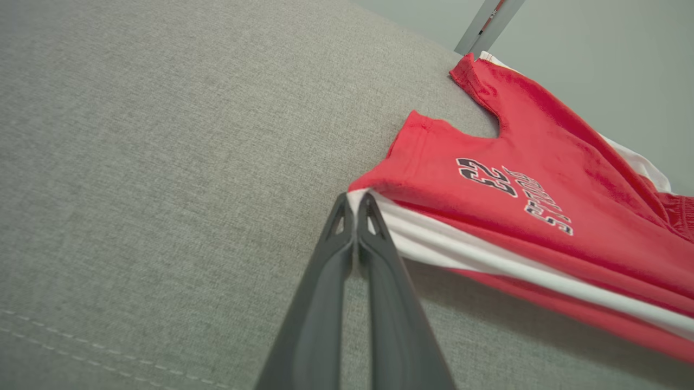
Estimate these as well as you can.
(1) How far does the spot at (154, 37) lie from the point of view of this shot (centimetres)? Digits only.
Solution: 18.3
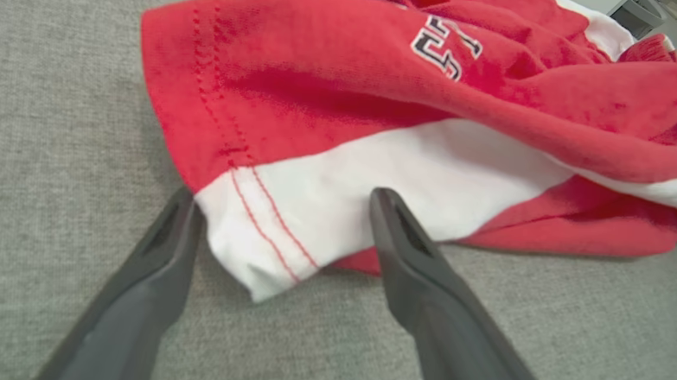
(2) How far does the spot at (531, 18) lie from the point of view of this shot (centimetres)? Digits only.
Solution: 27.0
